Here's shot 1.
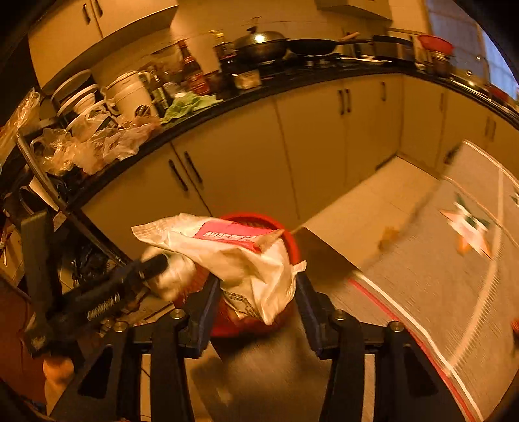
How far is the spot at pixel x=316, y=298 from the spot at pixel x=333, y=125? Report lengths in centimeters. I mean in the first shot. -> Roughly 94 centimeters.
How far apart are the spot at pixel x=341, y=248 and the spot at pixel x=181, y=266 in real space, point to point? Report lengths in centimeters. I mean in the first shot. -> Roughly 95 centimeters.
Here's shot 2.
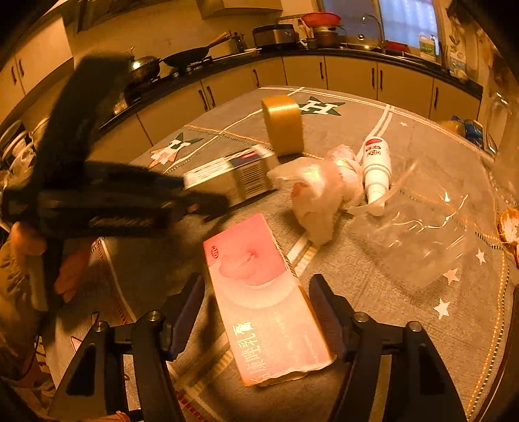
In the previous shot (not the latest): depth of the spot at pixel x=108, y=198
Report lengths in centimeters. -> Roughly 52 centimeters.
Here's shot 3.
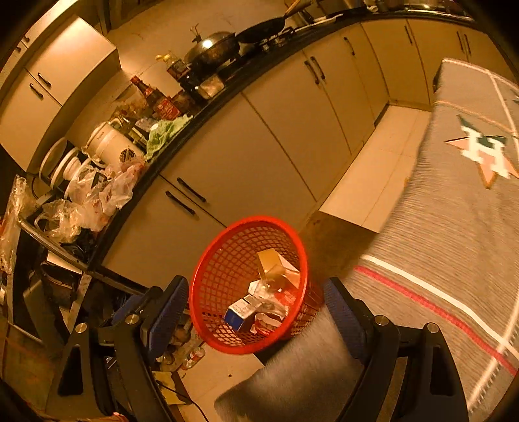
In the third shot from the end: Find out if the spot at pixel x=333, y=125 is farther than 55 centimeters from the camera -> Yes.
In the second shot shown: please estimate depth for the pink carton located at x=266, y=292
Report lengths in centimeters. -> Roughly 10 centimeters.
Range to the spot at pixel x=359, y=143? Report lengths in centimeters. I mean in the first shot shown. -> Roughly 98 centimeters.
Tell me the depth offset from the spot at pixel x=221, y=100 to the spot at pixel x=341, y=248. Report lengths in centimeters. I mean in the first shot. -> Roughly 44 centimeters.
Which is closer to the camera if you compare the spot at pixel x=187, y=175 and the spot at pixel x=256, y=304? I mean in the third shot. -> The spot at pixel x=256, y=304.
